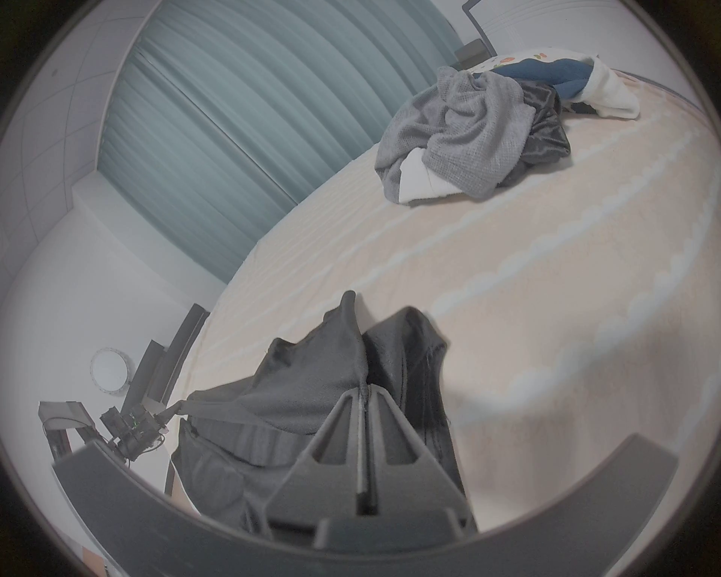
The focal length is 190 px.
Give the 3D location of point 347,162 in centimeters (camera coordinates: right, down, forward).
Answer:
(-9.2, -91.3, 126.1)

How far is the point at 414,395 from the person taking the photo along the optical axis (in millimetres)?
104

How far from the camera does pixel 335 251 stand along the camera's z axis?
1.052 feet

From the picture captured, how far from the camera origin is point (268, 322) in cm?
32.9

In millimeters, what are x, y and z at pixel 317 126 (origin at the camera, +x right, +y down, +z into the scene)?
(-291, -1110, 1081)

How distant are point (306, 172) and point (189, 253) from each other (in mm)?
1875

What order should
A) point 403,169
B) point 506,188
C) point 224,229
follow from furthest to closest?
point 224,229
point 403,169
point 506,188

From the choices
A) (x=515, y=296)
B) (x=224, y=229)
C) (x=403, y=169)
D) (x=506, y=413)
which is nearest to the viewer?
(x=506, y=413)

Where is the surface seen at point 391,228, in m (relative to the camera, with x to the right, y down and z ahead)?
(0.043, -0.080, 0.253)

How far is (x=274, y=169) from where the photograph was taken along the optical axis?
1299 mm

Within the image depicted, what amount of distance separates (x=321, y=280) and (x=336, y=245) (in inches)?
3.03

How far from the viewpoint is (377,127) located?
1.077 meters

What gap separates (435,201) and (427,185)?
30mm

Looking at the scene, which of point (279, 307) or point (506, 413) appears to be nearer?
point (506, 413)

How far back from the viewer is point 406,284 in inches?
6.99

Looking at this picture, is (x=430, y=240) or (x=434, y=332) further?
(x=430, y=240)

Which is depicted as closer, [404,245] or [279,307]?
[404,245]

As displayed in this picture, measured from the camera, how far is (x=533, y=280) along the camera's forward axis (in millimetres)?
103

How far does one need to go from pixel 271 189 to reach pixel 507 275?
1.740 m

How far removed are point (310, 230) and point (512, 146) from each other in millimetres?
486

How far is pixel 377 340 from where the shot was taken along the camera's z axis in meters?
0.129

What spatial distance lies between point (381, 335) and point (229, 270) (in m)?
2.597

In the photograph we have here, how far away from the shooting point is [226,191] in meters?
1.406
